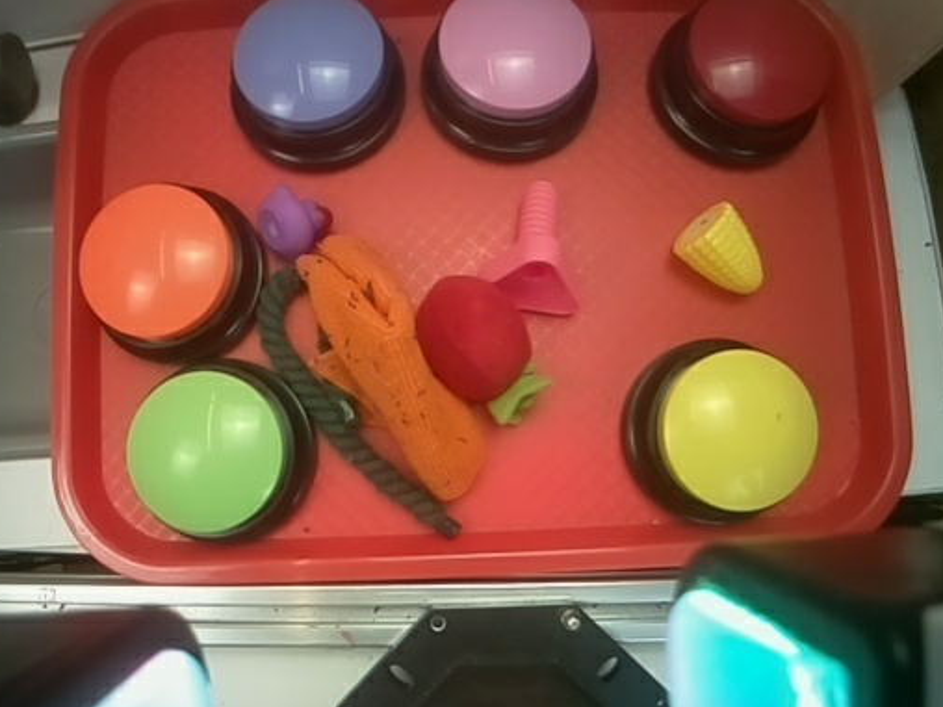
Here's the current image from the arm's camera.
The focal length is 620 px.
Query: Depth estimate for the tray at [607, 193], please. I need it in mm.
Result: 303 mm
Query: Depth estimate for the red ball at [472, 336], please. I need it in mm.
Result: 263 mm
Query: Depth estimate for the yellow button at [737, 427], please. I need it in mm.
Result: 260 mm
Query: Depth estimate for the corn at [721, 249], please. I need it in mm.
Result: 274 mm
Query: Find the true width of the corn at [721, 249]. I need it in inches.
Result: 1.1 in
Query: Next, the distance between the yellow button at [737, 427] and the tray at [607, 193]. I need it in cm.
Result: 13.2 cm
